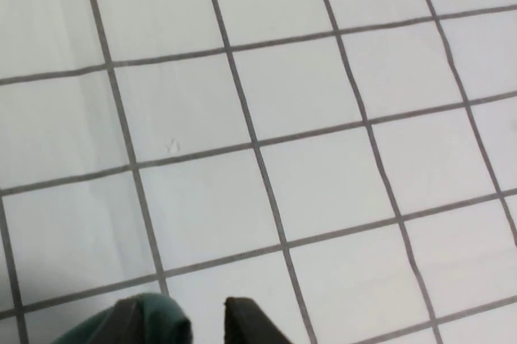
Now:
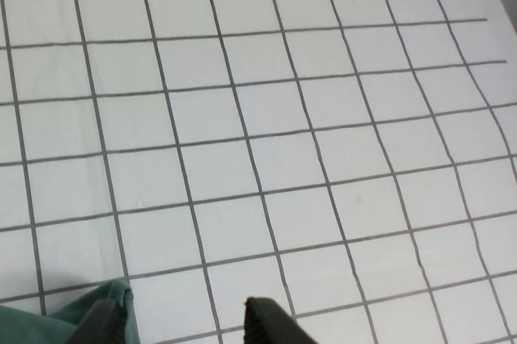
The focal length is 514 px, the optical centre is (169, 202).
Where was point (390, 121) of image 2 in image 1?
out of view
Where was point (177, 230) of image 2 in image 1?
[237, 189]
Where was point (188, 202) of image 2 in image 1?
[251, 143]
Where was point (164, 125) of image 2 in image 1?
[205, 18]
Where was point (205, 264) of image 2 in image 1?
[286, 244]
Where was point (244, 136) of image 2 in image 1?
[333, 31]
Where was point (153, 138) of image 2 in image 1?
[188, 42]
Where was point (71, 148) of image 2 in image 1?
[55, 60]
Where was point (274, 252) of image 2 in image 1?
[395, 218]
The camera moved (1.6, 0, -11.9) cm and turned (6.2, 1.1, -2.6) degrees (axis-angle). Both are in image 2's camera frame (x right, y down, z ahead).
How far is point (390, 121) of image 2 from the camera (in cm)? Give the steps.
In image 1: out of view, so can't triangulate
Depth ≈ 35.8 cm
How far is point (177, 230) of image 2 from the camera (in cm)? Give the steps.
In image 1: (237, 189)
Lens distortion: small
With the camera's turn undone = (237, 189) rotated by (-6.2, -1.1, 2.6) degrees = (226, 248)
Shift in x = 226 − 177 = 49 px
Pixels from centre = 226 − 169 = 57 px
Depth = (focal length × move right − pixels from centre × move ahead) / shift = (514 × 1.6 − 57 × (-11.9)) / 49 = (822.4 − (-678.3)) / 49 = 1500.7 / 49 = 30.6 cm
